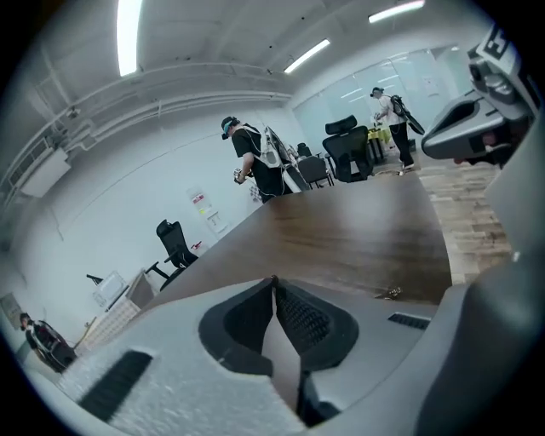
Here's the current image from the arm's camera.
Report the point-to-point distance between point [176, 201] and point [384, 169]. Use cm. Number only.
=> 390
Point [308, 182]: more than 500 cm from the lens or not?
=> No
What's the depth of point [176, 201] in this frame? Use cm. Number only.
=> 188
Can you tell how much farther the camera is from point [384, 169] than from point [177, 256]? Use cm. Number only.
=> 81
I'm trying to figure out how much farther back point [233, 225] is than point [341, 155]. Any idea? Use cm. Number only.
=> 112
From the viewpoint of this shot, is point [233, 159] under 500 cm away?
=> Yes
